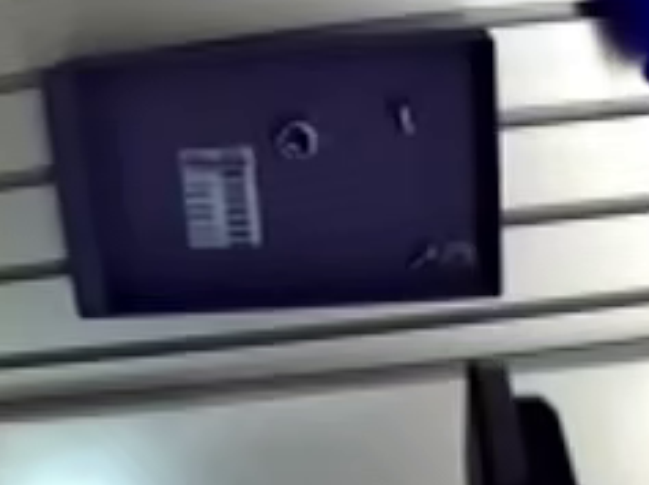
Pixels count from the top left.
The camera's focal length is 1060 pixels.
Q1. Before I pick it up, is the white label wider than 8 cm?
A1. No

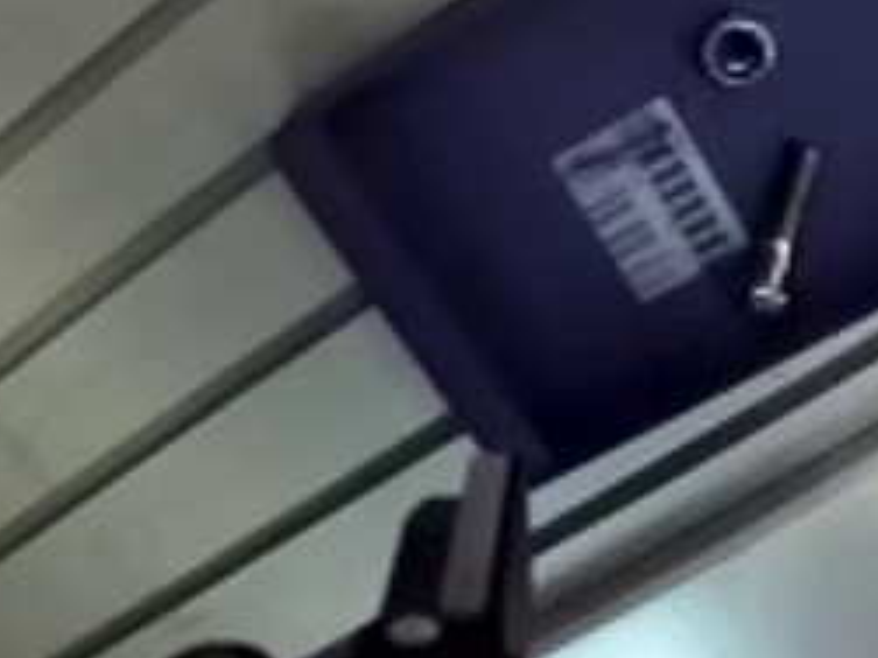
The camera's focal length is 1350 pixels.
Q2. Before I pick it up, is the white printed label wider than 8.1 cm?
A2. No

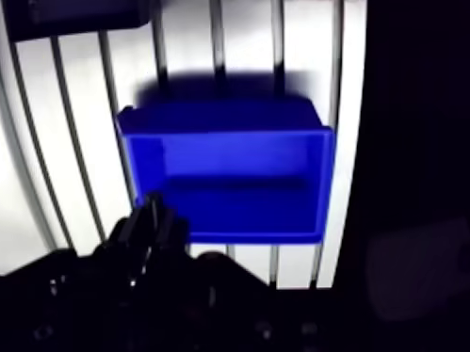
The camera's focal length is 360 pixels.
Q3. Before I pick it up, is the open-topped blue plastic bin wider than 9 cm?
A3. Yes

